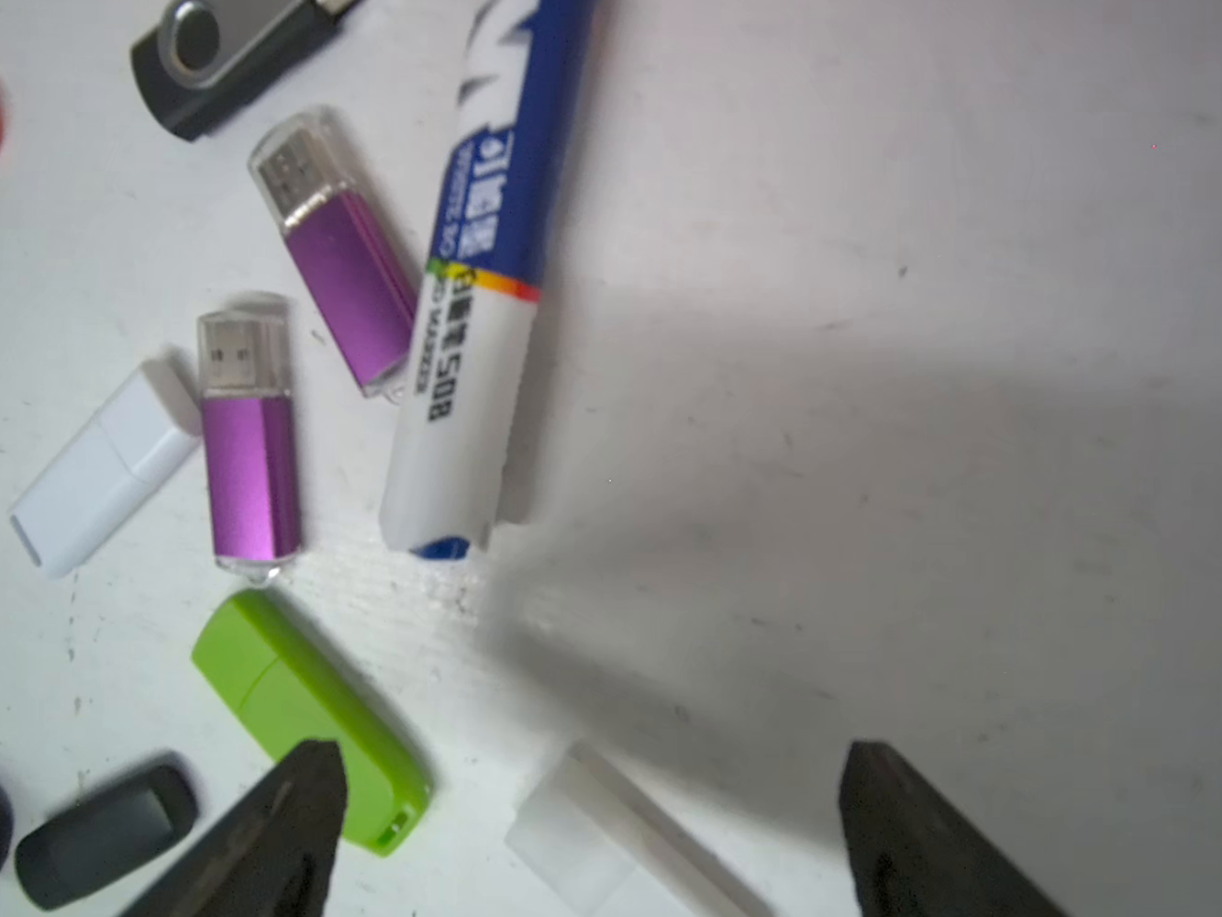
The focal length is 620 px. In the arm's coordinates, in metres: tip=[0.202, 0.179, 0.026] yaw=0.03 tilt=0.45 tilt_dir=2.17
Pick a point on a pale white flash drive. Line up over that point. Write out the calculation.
Pale white flash drive: at (637, 850)
Going straight down, the gripper lands at: (605, 702)
Gap right in the image ~ 0.007 m
Gap up in the image ~ -0.025 m
Image right, in the arm's axes = (cos(yaw), sin(yaw)) = (cos(0.03), sin(0.03)) = (1.000, 0.030)
Image up, in the arm's axes = (-sin(yaw), cos(yaw)) = (-0.030, 1.000)
Move = gap right * image right + gap up * image up = 0.007 * (1.000, 0.030) + (-0.025) * (-0.030, 1.000) = (0.008, -0.025) m
New position = tip + move = (0.202, 0.179) + (0.008, -0.025) = (0.210, 0.154) m
Length of the move = sqrt(0.008**2 + (-0.025)**2) = 0.026 m
Lined up already (within 0.02 m)? 0.026 >= 0.02, so no
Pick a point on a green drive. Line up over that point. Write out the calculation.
Green drive: at (303, 698)
Going straight down, the gripper lands at: (605, 702)
Gap right in the image ~ -0.060 m
Gap up in the image ~ -0.004 m
Image right, in the arm's axes = (cos(yaw), sin(yaw)) = (cos(0.03), sin(0.03)) = (1.000, 0.030)
Image up, in the arm's axes = (-sin(yaw), cos(yaw)) = (-0.030, 1.000)
Move = gap right * image right + gap up * image up = -0.060 * (1.000, 0.030) + (-0.004) * (-0.030, 1.000) = (-0.060, -0.006) m
New position = tip + move = (0.202, 0.179) + (-0.060, -0.006) = (0.142, 0.173) m
Length of the move = sqrt((-0.060)**2 + (-0.006)**2) = 0.060 m
Lined up already (within 0.02 m)? 0.060 >= 0.02, so no
